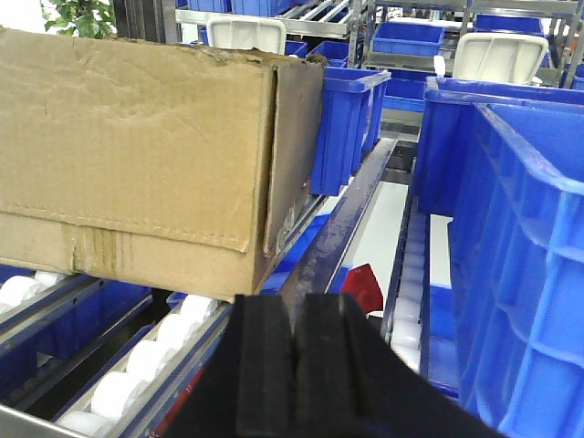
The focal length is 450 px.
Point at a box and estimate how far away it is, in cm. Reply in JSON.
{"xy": [154, 154], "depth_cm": 35.8}
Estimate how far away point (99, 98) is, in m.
0.35
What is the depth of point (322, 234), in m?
0.53
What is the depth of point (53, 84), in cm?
35.4
